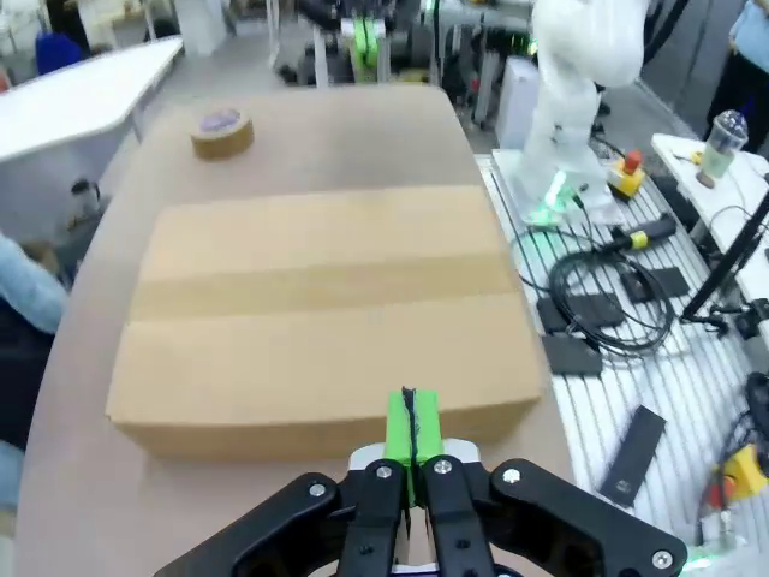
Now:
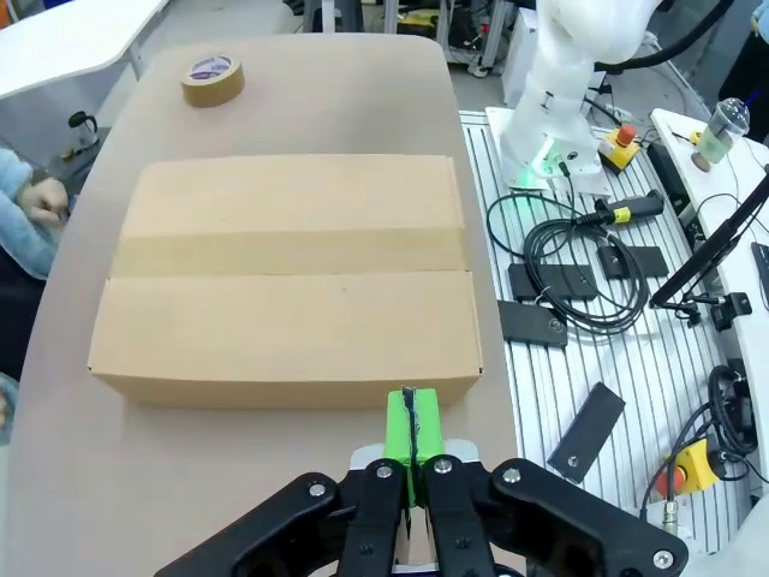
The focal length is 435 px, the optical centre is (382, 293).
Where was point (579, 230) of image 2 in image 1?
[599, 258]
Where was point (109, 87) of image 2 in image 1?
[108, 159]
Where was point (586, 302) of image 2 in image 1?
[616, 328]
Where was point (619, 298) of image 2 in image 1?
[647, 320]
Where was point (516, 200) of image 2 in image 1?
[533, 236]
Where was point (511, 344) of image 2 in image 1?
[550, 376]
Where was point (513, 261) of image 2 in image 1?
[540, 296]
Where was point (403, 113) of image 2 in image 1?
[416, 155]
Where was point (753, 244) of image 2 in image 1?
[766, 251]
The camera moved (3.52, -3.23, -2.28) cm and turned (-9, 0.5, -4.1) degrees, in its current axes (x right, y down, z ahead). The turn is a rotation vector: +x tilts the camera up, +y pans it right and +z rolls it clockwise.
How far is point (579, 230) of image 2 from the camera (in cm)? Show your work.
Match in image 1: (599, 258)
Lens distortion: too large to triangulate
Estimated depth ≈ 73.2 cm
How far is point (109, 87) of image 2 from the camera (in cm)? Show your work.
Match in image 1: (108, 159)
Lens distortion: too large to triangulate
Estimated depth ≈ 201.9 cm
